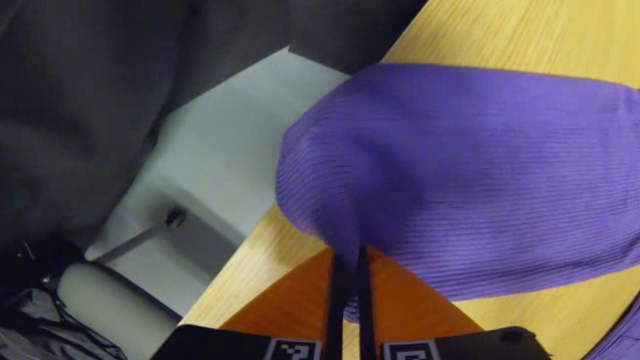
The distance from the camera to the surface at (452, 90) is 151 millimeters.
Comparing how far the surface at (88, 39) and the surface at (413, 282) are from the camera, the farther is the surface at (88, 39).
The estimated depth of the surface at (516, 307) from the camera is 152 millimeters.
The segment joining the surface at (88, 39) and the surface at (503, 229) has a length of 505 millimeters.
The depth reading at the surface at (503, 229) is 149 millimeters.
